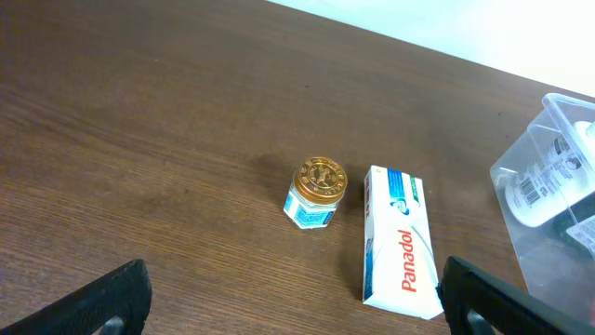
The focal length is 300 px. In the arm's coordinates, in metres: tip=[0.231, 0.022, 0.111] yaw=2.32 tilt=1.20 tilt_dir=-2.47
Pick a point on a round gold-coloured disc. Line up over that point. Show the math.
Round gold-coloured disc: pixel (321, 177)
Where the gripper would land: below the picture
Error right in the picture ≈ 0.032 m
Error up in the picture ≈ 0.107 m
Picture right, in the arm's axes = (cos(yaw), sin(yaw)) = (cos(2.32), sin(2.32)) = (-0.681, 0.732)
Picture up, in the arm's axes = (-sin(yaw), cos(yaw)) = (-0.732, -0.681)
Move = error right · picture right + error up · picture up = 0.032 · (-0.681, 0.732) + 0.107 · (-0.732, -0.681) = (-0.100, -0.049) m
Target = tip + move = (0.231, 0.022) + (-0.100, -0.049) = (0.131, -0.027) m
Length of the move = √((-0.100)² + (-0.049)²) = 0.111 m
Already lined up (within 0.02 m)? 0.111 ≥ 0.02, so no
